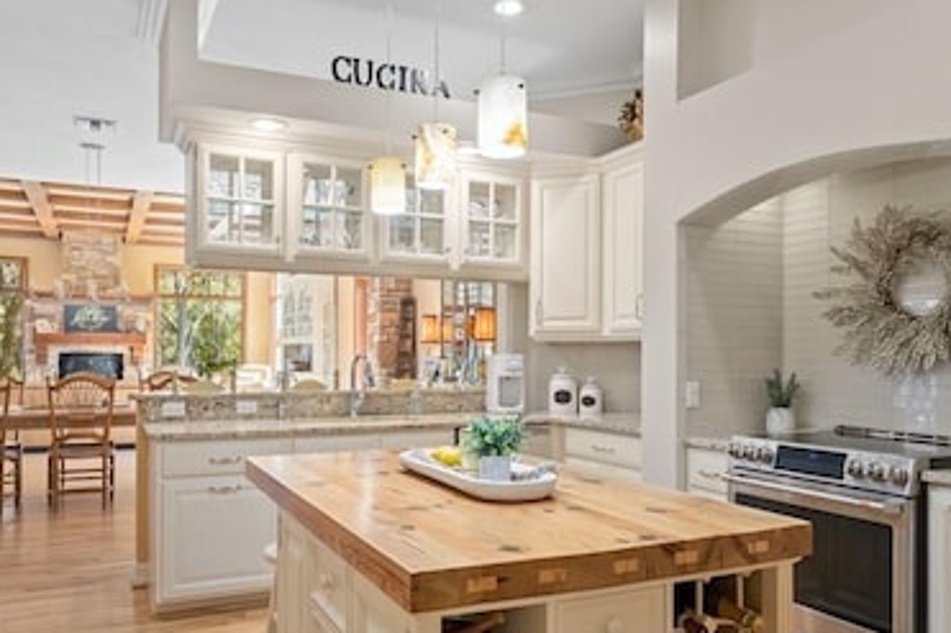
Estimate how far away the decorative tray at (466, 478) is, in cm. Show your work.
Opposite edges: (399, 463), (557, 487)
Physical size ≈ 40.3 cm
Apparent size = √((557 − 399)² + (487 − 463)²) = 160 px
Focal length ≈ 800 px
Depth = focal length × physical size ÷ apparent size = 800 × 40.3 ÷ 160 = 201.5 cm
